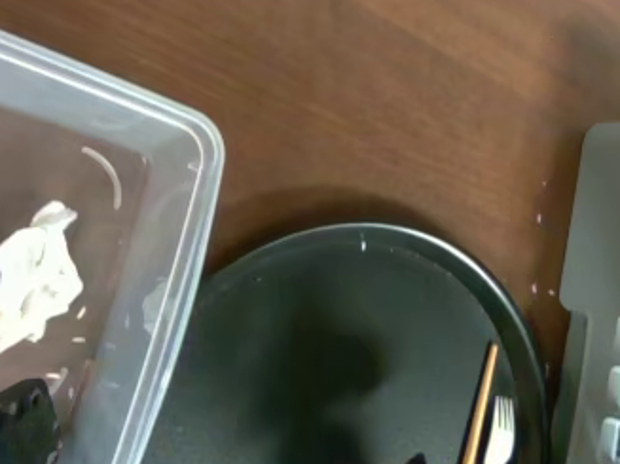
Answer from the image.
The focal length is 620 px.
<question>In the left-right direction, how far is the fork from the fingers? Answer in a sentence.</question>
<answer>For the fingers to line up with the fork, the hand should shift 10.9 cm to the right.</answer>
<question>Compute the up-down displacement of the fork from the gripper's pointing axis in the tool frame. Answer in a sentence.</question>
<answer>According to the wrist camera, the fork sits relative to the claw's center line at 31.7 cm down.</answer>
<question>In which direction and by how much should the end effector translate sideways to align with the chopstick? Answer in a sentence.</question>
<answer>The left/right displacement of the chopstick relative to the tool tip is 10.4 cm to the right.</answer>
<question>Forward gap along the tool axis between gripper tips and the chopstick? Answer in a sentence.</question>
<answer>Along the gripper's pointing direction, the chopstick lies ahead of the fingertips by 30.9 cm.</answer>
<question>How far away along the pointing direction is the fork from the gripper fingertips? Answer in a sentence.</question>
<answer>Along the gripper's pointing direction, the fork lies ahead of the fingertips by 27.1 cm.</answer>
